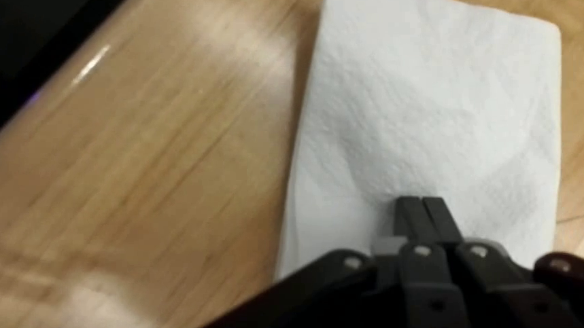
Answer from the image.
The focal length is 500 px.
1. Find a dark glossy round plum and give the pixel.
Dark glossy round plum not found.
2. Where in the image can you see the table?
column 170, row 159
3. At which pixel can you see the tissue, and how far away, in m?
column 436, row 92, 0.162 m
